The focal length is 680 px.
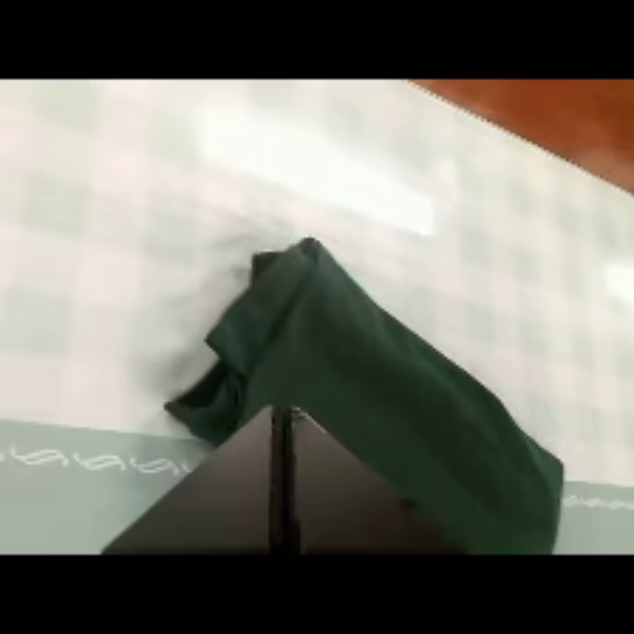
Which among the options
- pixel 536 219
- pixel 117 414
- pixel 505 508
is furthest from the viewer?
pixel 536 219

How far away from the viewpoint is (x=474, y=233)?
653 millimetres

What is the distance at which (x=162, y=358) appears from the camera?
1.438 feet

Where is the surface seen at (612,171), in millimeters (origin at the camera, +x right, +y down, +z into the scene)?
(378, -187, 810)

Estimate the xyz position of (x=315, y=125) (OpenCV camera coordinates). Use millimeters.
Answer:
(17, -170, 570)

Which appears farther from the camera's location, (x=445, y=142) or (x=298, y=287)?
(x=445, y=142)

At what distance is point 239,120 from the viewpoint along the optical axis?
0.53 m

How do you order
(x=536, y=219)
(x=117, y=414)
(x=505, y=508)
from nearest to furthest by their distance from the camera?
(x=117, y=414) < (x=505, y=508) < (x=536, y=219)

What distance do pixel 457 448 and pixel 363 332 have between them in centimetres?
12.4

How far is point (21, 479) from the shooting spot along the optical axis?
37.2 cm

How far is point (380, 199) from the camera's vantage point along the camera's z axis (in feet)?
1.94

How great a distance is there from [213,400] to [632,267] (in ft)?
1.95

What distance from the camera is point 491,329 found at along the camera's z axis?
62.9 centimetres

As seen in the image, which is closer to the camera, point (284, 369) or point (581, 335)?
point (284, 369)

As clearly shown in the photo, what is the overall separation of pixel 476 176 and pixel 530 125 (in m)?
0.11

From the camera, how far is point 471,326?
614 millimetres

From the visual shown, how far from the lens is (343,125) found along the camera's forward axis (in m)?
0.59

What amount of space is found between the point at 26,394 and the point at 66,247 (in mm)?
96

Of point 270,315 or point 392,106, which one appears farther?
point 392,106

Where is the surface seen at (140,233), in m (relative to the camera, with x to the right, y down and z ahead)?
(-0.103, -0.063, 0.453)

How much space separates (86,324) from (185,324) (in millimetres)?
66

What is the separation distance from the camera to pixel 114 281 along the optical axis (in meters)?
0.43

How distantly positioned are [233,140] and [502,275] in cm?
30.0
